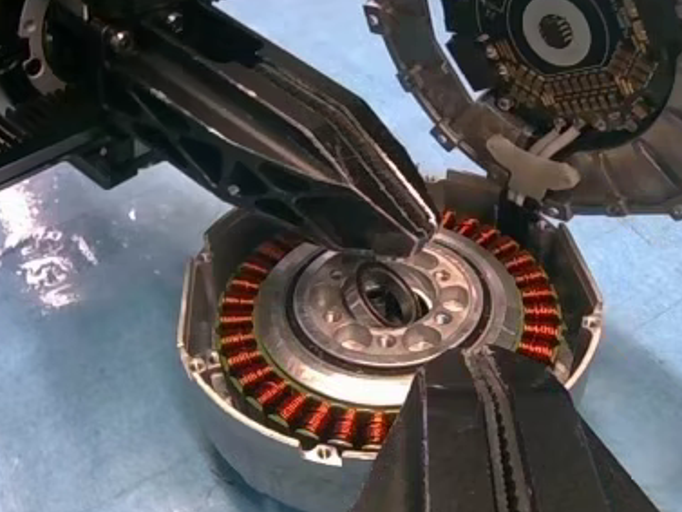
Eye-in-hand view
Operator: how far is point (606, 127) from point (297, 346) in real life
No need to be exact. Write numbers in words.
Robot: eighty-three millimetres
Operator: Can you tell me which is farther away, point (337, 465) or point (245, 252)?
Robot: point (245, 252)
Operator: Is point (659, 310) nearer to the point the photo was taken from than point (606, 127)? True or false?
Robot: false
Operator: Camera-to-point (297, 346) range? No need to be exact. Write numbers in words.
Robot: one hundred fifty-seven millimetres
